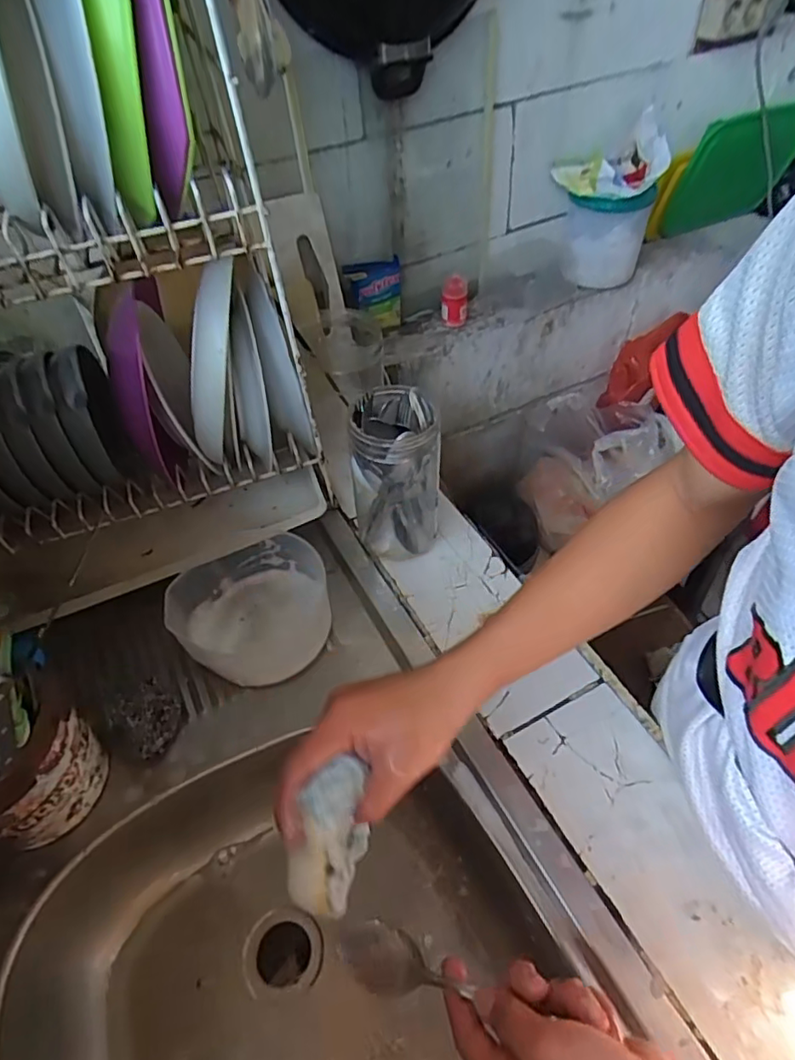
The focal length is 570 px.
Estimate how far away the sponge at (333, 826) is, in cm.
32.8
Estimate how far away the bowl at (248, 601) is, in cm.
57.5
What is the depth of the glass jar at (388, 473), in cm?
59.1
